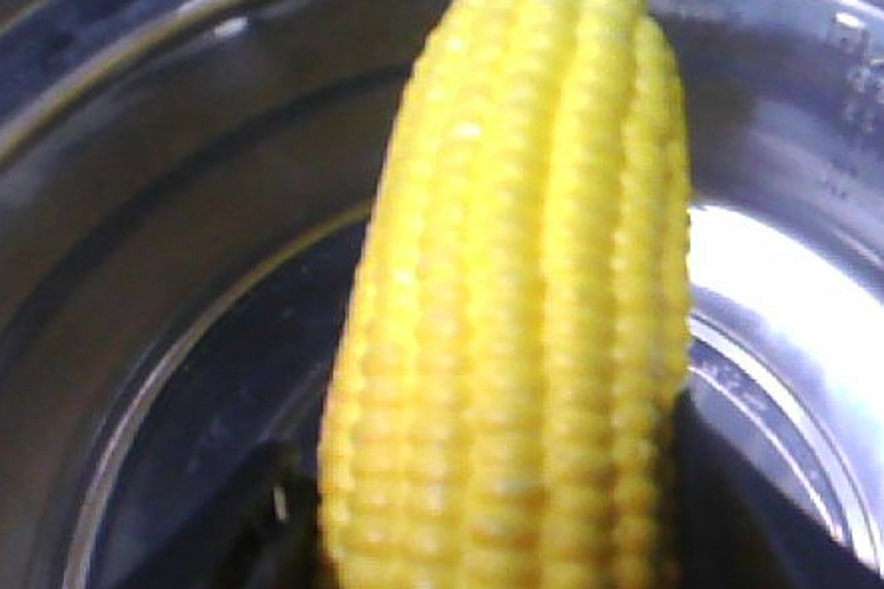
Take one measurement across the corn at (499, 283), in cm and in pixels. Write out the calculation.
Real size: about 4.0 cm
Opposite edges: (356, 283), (687, 284)
Apparent size = sqrt((687 - 356)^2 + (284 - 283)^2) = 331 px
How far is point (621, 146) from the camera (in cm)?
11.8
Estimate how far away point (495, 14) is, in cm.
12.6
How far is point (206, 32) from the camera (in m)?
0.178
